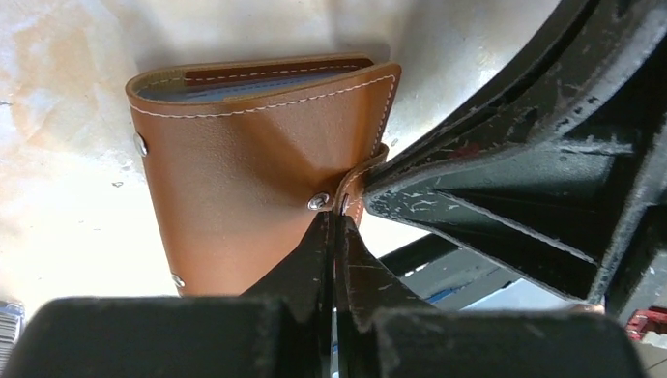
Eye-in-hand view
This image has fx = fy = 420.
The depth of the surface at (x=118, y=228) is 146 mm.
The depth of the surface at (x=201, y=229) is 140 mm.
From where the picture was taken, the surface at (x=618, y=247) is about 97 mm away.
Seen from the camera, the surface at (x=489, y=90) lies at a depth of 117 mm.
